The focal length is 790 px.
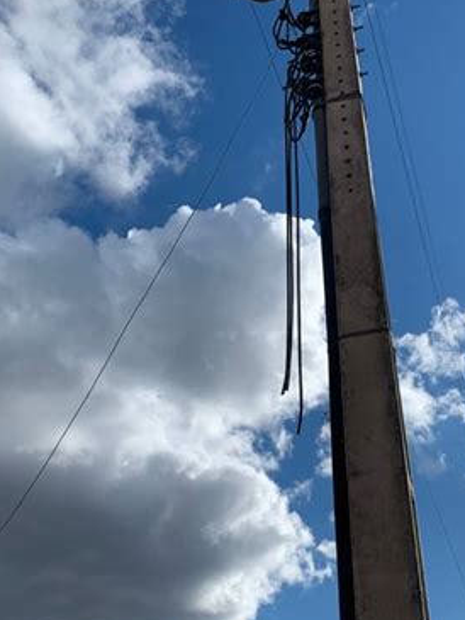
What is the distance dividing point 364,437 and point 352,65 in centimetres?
477

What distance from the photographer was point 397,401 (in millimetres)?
7863

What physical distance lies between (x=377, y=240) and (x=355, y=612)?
384 centimetres

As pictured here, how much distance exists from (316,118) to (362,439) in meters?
4.44

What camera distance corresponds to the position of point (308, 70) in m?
10.6

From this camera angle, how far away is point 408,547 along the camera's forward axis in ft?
23.3

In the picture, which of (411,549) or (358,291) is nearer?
(411,549)

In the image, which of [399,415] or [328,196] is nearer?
[399,415]

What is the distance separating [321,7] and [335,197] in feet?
9.91

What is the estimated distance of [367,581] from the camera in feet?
23.1

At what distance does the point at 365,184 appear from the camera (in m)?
9.00

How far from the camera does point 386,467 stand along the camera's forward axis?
752 centimetres

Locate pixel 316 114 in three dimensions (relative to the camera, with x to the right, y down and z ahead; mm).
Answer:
(1084, -2509, 10187)

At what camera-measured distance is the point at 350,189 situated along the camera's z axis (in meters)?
9.02

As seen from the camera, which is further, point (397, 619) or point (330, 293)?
point (330, 293)

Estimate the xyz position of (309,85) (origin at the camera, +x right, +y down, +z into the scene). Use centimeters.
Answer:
(102, -296, 1047)

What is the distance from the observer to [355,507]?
742 centimetres

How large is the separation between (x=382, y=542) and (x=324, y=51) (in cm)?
614

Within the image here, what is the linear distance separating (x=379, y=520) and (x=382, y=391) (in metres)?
1.29

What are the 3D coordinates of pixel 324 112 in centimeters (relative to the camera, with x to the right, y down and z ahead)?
(116, -246, 991)

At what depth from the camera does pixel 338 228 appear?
8852 mm
